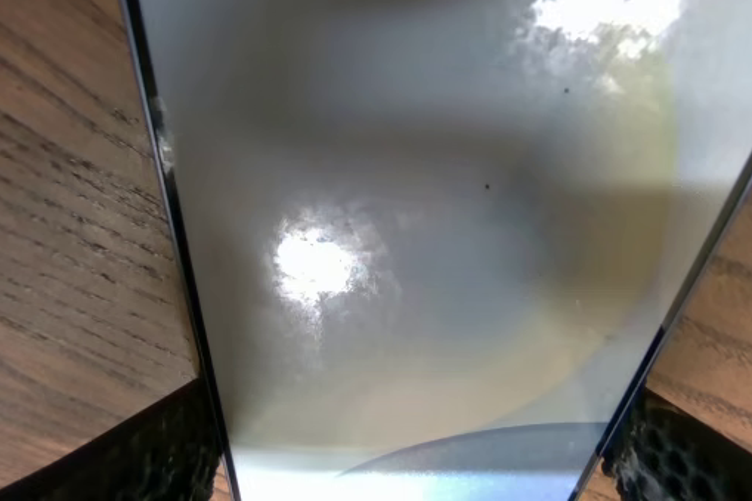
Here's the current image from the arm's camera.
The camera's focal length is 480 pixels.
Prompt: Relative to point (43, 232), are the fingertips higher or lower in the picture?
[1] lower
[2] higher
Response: 1

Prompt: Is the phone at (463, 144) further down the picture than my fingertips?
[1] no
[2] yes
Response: 1

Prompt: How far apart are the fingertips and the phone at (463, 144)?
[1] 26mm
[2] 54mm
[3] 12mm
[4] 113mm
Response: 2

